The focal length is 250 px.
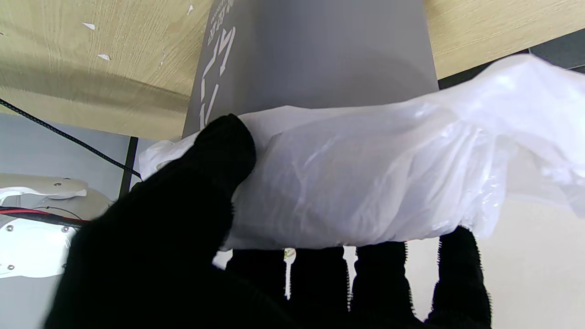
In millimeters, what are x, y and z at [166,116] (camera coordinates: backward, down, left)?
(-631, -129, 328)

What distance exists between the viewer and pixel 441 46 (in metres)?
0.346

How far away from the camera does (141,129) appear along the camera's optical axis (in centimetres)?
73.0

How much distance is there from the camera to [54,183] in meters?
0.303

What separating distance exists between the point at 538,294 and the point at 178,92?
0.648 m

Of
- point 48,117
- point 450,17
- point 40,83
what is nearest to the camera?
point 450,17

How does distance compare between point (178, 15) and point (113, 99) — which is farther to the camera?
point (113, 99)

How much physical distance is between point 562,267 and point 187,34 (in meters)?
0.559

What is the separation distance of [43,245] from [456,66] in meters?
0.593

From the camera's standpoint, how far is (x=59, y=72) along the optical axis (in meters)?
0.445

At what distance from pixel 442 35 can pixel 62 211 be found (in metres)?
0.516

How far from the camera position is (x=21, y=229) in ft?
0.843

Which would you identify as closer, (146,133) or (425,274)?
(425,274)

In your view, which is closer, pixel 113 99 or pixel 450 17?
pixel 450 17

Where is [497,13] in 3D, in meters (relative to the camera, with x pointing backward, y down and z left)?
(-0.285, -0.178, -0.234)

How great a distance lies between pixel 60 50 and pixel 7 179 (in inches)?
8.67

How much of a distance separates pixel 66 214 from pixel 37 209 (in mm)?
25

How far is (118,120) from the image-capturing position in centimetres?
67.2

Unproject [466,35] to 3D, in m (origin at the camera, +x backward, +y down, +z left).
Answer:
(-0.324, -0.172, -0.223)

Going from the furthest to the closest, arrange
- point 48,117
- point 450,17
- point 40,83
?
point 48,117, point 40,83, point 450,17

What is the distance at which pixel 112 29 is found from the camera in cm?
33.3

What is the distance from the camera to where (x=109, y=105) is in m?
0.574

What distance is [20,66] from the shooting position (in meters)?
0.427
